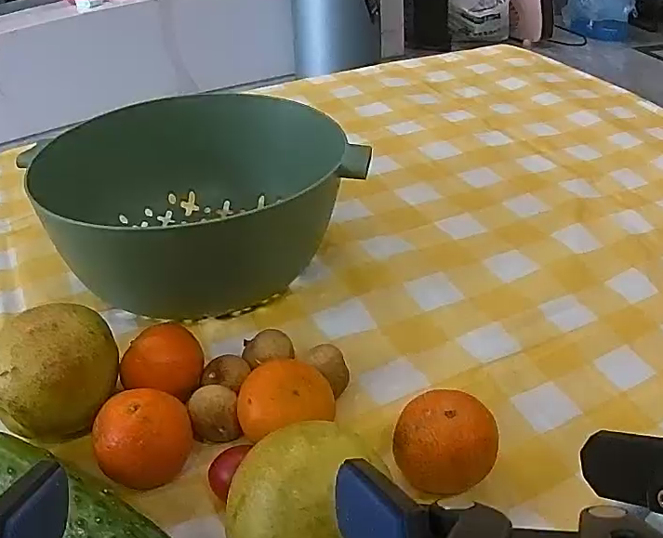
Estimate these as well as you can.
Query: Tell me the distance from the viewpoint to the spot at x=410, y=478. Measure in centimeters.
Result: It's about 28.8 cm away.
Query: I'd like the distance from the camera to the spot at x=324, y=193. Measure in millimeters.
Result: I'd estimate 374 mm.
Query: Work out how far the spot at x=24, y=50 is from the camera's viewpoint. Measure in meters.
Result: About 1.584 m from the camera.
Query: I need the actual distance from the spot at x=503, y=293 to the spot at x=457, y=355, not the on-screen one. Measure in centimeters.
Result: Approximately 6.8 cm.
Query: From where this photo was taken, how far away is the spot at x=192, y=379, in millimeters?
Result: It's 326 mm away.
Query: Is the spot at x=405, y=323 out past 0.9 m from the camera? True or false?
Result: False.
